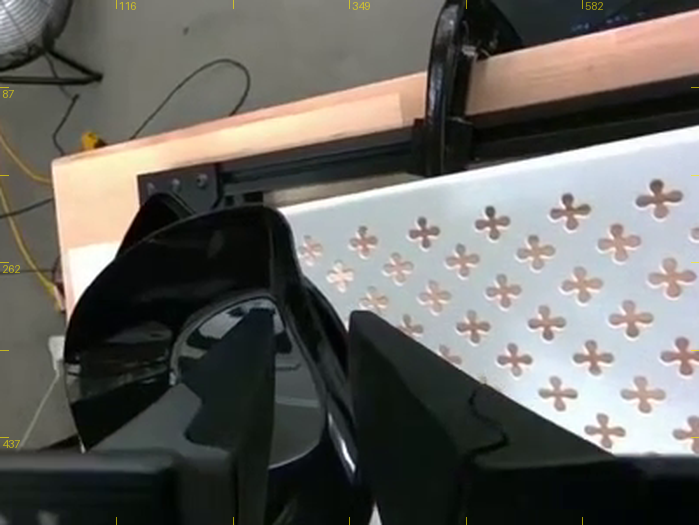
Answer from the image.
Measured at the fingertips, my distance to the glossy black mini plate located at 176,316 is 4.2 centimetres.
